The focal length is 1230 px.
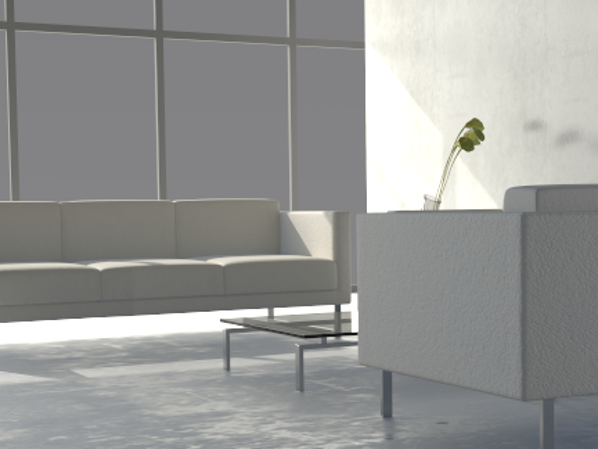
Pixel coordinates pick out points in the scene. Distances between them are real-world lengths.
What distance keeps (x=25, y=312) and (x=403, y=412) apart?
2.09 meters

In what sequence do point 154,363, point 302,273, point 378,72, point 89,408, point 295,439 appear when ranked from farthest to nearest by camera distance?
point 378,72, point 302,273, point 154,363, point 89,408, point 295,439

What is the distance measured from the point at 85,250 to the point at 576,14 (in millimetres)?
2559

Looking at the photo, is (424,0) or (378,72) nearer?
(424,0)

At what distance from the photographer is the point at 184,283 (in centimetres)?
542

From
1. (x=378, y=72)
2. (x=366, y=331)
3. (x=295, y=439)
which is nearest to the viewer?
(x=295, y=439)

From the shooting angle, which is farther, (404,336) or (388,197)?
(388,197)

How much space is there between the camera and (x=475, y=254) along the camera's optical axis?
2.98 metres

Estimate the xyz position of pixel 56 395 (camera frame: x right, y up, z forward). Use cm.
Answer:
(-81, -57, 407)

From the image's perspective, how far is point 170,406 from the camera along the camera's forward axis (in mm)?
3799

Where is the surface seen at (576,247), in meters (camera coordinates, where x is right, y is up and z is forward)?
(0.65, -0.05, 2.88)

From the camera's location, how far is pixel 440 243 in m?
3.12

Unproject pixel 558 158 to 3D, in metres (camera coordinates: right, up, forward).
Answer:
(1.25, 0.31, 5.89)

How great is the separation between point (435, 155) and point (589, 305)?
13.2 ft

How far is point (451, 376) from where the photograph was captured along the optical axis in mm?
3083

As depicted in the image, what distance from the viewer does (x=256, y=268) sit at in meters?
5.57

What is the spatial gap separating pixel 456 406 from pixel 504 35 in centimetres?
303

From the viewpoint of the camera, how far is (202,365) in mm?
4802

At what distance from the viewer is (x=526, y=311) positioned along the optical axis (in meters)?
2.82

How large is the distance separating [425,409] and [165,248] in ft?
8.56

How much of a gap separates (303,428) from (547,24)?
3.22 meters

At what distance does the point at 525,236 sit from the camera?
2.81m

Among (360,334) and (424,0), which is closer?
(360,334)
